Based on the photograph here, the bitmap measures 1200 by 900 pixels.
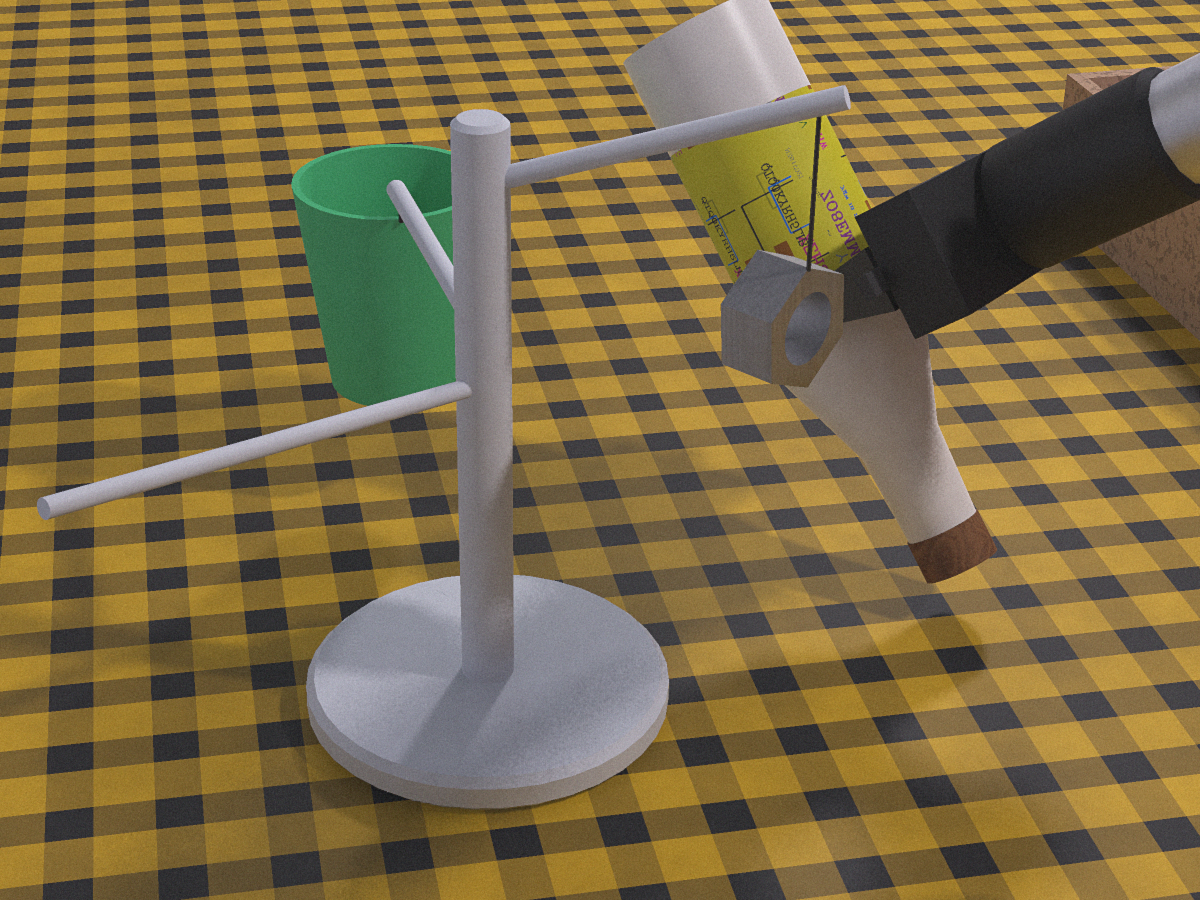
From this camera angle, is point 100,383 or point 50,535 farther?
point 100,383

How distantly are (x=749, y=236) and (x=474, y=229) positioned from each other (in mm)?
152

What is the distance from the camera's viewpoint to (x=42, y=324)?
1.04m

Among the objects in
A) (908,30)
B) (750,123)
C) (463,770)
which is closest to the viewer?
(750,123)

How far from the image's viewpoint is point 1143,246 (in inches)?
42.84

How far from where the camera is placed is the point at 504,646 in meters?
0.76

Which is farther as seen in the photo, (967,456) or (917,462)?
(967,456)

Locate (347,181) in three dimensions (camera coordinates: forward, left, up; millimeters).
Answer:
(872, 103, 110)

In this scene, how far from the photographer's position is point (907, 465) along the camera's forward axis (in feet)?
2.65

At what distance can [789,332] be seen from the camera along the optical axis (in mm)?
700

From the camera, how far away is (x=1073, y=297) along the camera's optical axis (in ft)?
3.55

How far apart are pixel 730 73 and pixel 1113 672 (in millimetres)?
265

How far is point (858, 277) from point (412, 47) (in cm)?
71.0

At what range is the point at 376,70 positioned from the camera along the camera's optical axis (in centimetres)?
135.8

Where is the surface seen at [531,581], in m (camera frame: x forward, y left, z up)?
(0.824, 0.026, -0.051)

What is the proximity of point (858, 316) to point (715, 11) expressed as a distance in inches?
5.00

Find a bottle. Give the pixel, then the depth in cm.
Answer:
(773,216), 79.0 cm

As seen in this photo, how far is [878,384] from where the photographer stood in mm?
798
